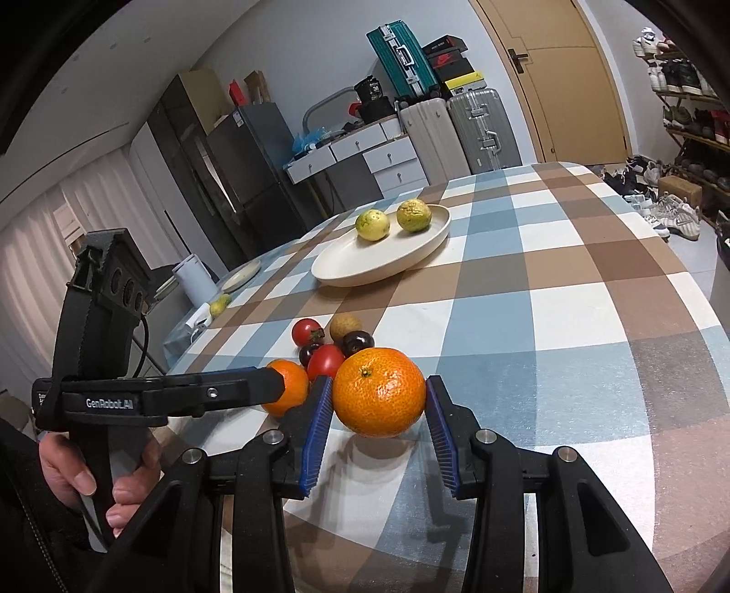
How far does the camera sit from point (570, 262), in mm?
200 mm

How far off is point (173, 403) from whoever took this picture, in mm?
93 mm

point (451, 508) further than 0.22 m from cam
no

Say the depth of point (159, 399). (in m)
0.088 m

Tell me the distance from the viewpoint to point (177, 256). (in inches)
116.1 in

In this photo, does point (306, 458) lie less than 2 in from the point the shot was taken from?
no

